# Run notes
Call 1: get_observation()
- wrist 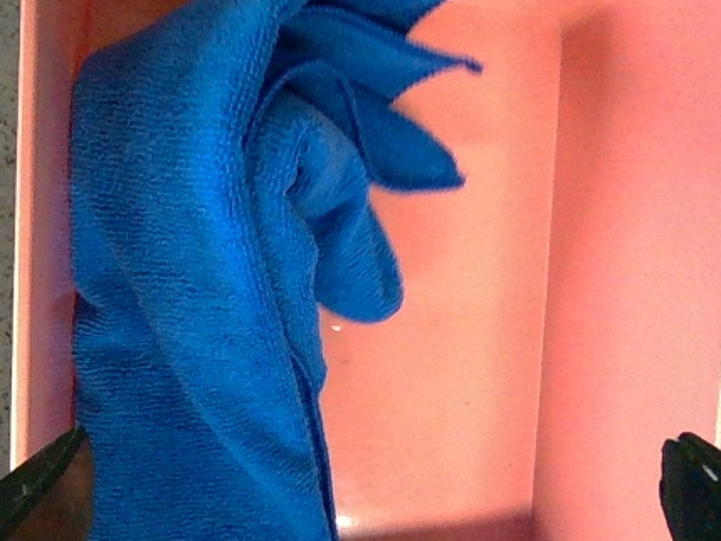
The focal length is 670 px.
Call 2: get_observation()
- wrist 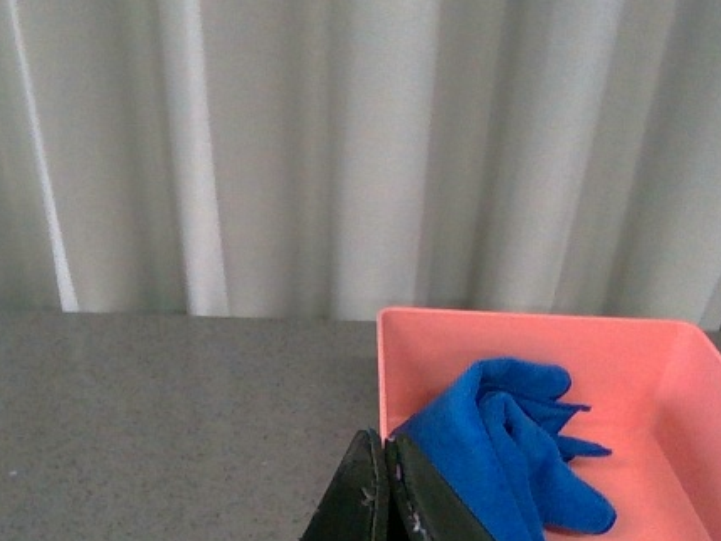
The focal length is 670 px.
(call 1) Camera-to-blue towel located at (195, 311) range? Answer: 21.8 cm
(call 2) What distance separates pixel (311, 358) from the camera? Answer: 65.5 cm
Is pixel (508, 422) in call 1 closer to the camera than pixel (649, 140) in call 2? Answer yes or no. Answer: yes
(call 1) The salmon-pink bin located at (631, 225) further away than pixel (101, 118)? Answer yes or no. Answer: yes
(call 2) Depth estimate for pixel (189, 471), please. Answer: 50.4 cm
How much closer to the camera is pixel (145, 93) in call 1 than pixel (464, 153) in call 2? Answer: 44.3 cm
